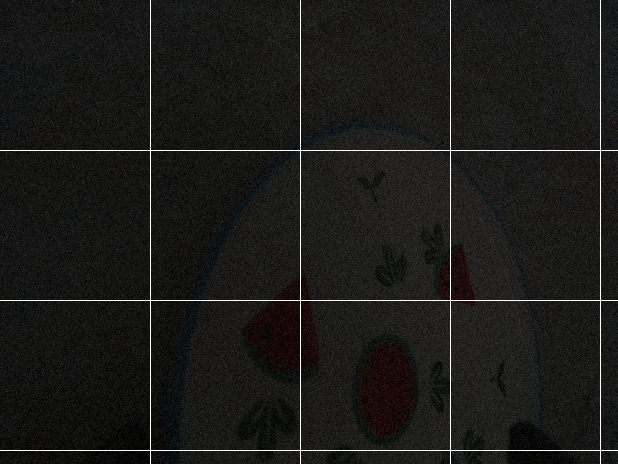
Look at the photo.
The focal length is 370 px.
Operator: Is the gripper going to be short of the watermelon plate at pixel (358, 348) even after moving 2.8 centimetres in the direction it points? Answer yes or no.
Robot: yes
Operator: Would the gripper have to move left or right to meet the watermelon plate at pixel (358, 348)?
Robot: My answer: right.
